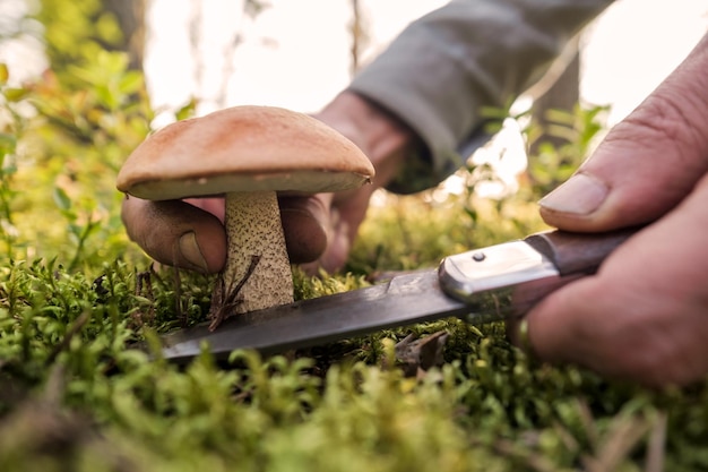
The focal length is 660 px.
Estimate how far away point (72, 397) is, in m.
0.150
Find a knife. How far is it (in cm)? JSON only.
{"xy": [413, 298], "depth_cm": 18.0}
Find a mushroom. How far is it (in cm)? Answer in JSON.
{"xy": [245, 187], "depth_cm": 18.0}
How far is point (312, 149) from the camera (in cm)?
17.1
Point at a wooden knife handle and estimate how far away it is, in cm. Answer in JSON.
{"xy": [577, 248], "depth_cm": 17.6}
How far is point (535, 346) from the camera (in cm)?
16.6
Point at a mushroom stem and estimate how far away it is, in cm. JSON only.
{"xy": [260, 246], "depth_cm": 21.1}
